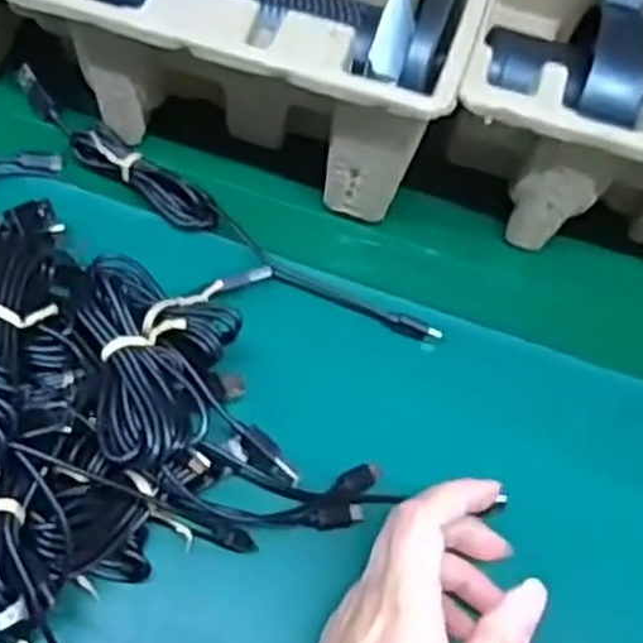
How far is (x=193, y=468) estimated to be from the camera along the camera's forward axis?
0.364m

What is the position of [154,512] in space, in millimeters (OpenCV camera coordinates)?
(-70, 79, 359)

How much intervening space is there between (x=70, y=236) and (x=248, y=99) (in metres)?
0.116

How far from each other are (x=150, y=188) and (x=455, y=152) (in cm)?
16.5

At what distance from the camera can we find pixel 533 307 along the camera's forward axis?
1.591 ft

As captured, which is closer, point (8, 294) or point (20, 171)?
point (8, 294)

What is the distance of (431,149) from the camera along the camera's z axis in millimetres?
488

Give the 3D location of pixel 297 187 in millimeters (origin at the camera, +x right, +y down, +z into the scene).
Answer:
(-14, -73, 474)

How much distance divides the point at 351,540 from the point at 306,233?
160 millimetres

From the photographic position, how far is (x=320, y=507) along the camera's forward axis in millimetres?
382

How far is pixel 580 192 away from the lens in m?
0.427

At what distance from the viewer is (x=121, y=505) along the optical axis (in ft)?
1.146

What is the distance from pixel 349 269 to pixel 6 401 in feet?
0.698

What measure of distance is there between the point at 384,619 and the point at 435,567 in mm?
26

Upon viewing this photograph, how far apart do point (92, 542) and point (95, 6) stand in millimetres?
229

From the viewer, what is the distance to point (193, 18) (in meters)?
0.375

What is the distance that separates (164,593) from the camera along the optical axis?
371 mm

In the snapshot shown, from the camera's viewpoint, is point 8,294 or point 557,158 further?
point 557,158

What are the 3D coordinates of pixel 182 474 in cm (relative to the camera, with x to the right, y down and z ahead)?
(-5.9, 6.3, 36.1)

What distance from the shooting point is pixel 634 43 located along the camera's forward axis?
0.407 meters
